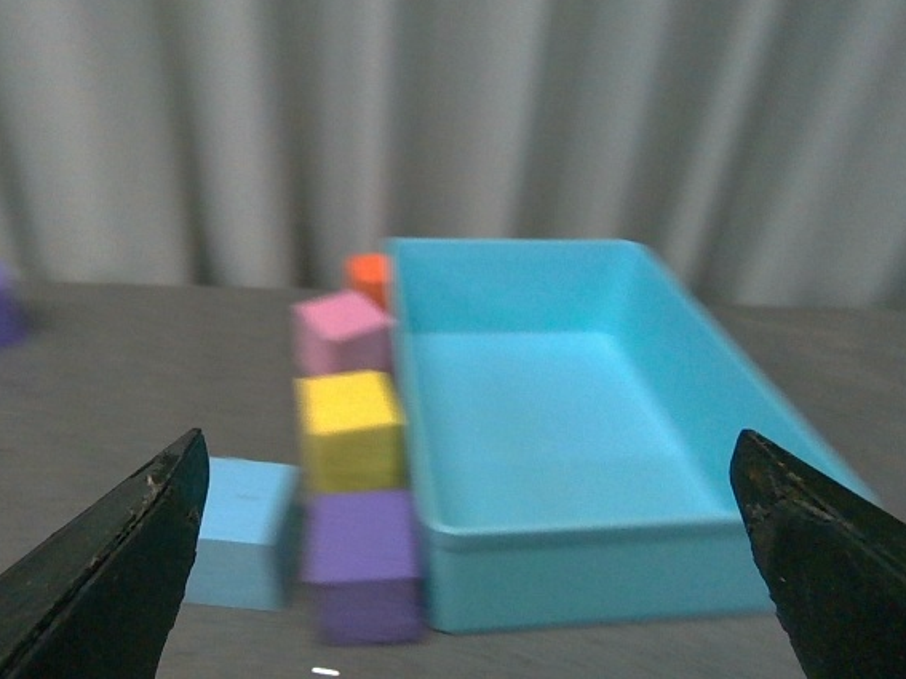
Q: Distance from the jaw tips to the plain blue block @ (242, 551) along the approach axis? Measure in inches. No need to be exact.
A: 6 inches
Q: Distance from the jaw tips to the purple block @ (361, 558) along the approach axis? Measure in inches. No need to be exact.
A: 6 inches
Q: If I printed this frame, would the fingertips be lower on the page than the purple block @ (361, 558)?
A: no
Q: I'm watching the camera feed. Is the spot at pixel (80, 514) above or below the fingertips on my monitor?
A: below
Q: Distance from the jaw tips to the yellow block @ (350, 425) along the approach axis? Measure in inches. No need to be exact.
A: 10 inches
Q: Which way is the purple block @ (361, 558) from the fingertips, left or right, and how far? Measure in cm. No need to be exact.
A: left 3 centimetres
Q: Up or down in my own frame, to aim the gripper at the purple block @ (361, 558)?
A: down
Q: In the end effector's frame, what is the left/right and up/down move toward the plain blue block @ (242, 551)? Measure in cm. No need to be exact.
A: left 10 centimetres, down 23 centimetres
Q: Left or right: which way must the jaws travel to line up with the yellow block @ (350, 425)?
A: left
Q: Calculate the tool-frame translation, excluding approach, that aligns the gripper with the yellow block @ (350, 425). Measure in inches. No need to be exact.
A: left 2 inches, down 8 inches
